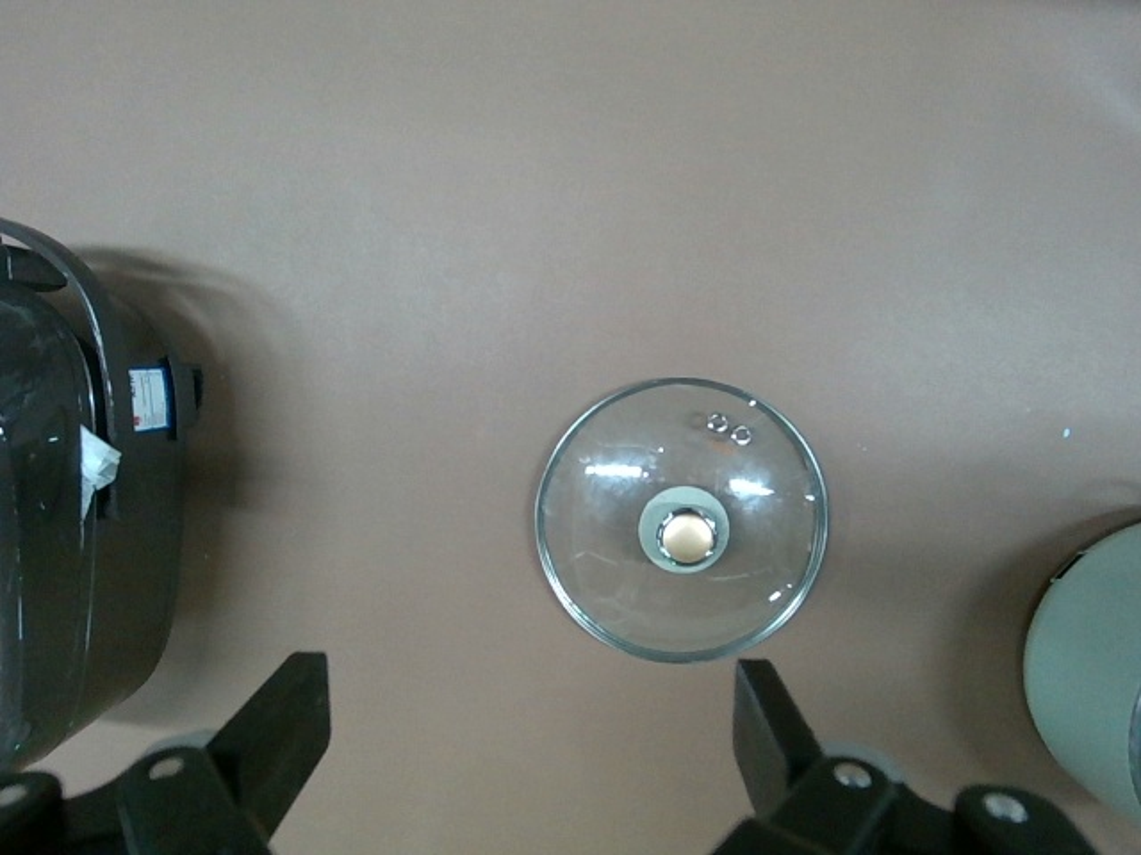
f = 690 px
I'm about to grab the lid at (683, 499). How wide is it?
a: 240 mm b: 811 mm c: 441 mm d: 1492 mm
a
